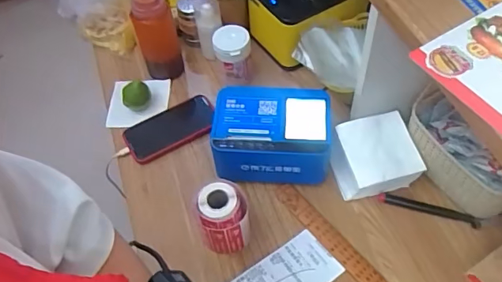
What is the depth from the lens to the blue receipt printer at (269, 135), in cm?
69.1
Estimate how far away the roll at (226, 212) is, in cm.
62.3
